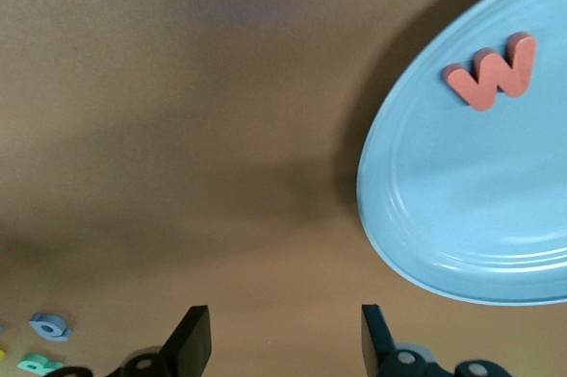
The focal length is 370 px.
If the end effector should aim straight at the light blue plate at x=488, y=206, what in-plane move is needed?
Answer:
right: 11.1 centimetres, up: 4.1 centimetres
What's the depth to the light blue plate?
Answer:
approx. 20.8 centimetres
